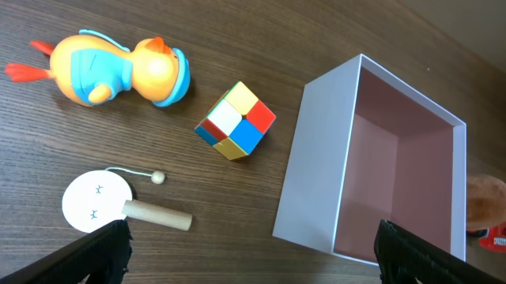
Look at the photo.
- up/down move to align with the small orange toy (tool frame): 38 mm up.
- distance camera to the small orange toy: 186 mm.
- lateral move to align with the brown plush: 324 mm to the right.
- the wooden handle horizontal side vs hand: Left.
- the colourful puzzle cube offset from gripper (L/R): 18 mm to the left.
